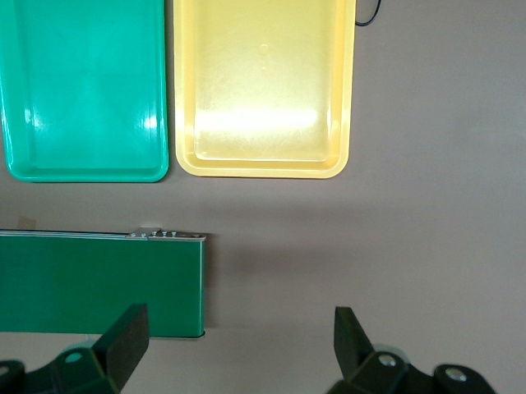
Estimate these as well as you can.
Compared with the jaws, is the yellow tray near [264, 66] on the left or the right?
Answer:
right
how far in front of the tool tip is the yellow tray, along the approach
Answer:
about 35.8 cm
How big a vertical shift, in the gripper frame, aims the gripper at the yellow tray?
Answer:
22.6 cm up
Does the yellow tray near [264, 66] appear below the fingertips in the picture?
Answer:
no
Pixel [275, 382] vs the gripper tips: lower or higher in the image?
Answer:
lower
